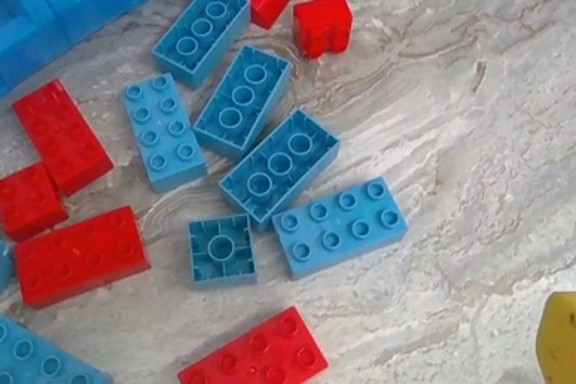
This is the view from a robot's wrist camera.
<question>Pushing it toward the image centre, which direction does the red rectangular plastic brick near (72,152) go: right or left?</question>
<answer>right</answer>
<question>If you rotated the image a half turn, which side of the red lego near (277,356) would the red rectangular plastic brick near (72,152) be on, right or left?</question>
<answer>right</answer>
